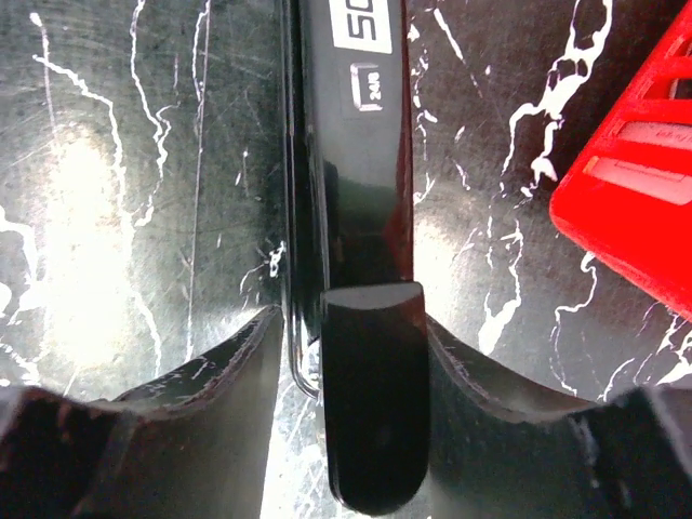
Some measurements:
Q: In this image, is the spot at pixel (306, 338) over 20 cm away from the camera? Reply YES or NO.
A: NO.
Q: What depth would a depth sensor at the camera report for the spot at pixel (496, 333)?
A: 18.7 cm.
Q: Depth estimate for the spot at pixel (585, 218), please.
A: 13.7 cm.
